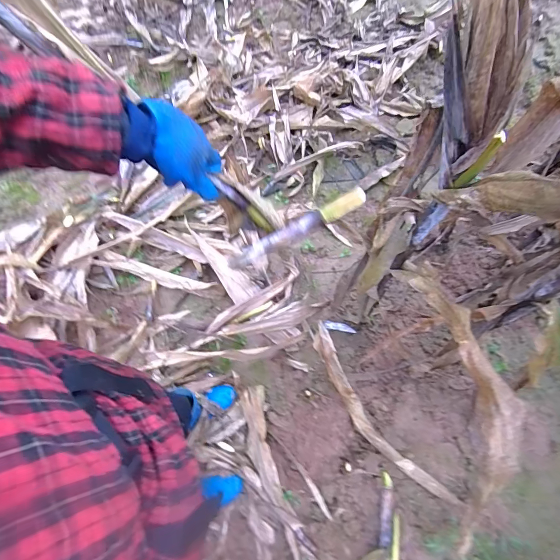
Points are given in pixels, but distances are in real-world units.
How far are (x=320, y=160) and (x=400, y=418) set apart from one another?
1120 millimetres

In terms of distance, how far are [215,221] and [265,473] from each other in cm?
96.0

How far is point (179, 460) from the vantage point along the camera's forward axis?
1.187 ft

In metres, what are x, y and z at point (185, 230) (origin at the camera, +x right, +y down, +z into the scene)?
(-0.389, -0.203, 1.460)

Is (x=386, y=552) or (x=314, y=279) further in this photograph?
(x=314, y=279)

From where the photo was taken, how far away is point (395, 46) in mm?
2100

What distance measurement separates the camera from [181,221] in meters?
1.451

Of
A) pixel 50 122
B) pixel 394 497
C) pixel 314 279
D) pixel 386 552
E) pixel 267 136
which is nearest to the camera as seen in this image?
pixel 50 122

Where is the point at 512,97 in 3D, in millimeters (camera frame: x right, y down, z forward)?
(292, -229, 446)

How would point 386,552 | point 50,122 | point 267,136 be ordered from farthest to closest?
point 267,136, point 386,552, point 50,122

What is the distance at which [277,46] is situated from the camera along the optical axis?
2.111 meters

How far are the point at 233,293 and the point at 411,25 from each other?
2.044 metres

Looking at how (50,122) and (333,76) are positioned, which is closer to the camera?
(50,122)

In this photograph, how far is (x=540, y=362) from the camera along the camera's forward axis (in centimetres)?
95.3

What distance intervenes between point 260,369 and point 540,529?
949 millimetres

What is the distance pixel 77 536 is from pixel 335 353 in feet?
3.479

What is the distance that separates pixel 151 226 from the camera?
135.6 cm

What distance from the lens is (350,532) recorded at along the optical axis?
1005mm

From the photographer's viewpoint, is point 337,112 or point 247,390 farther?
point 337,112

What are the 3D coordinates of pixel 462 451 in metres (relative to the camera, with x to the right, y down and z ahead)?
(0.566, 0.533, 1.100)

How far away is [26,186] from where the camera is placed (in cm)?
155.2

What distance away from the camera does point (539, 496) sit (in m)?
1.058

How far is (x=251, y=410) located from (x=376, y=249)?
0.647 metres
